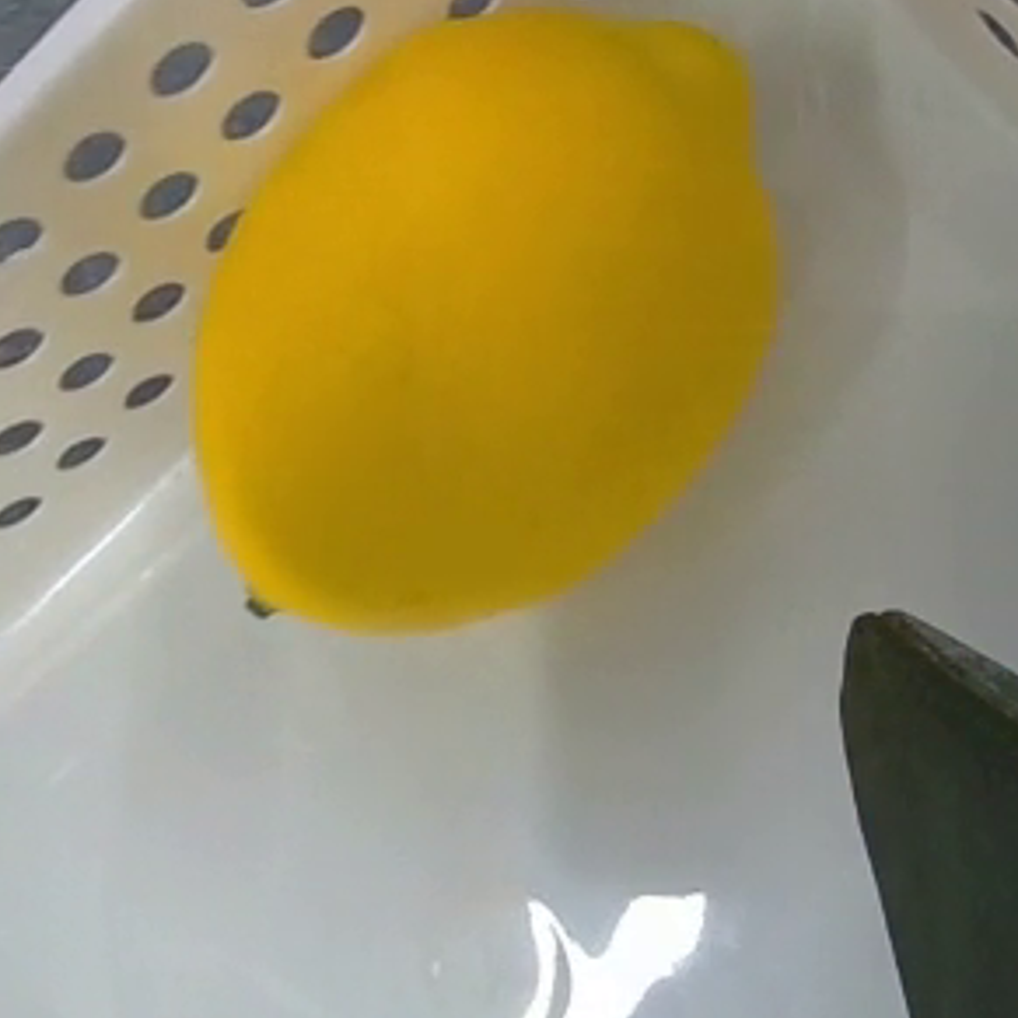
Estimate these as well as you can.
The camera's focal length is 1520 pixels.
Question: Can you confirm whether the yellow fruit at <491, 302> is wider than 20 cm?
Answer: no

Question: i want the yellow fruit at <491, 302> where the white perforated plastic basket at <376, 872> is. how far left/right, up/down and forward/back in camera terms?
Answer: left: 1.5 cm, down: 8.0 cm, forward: 6.0 cm

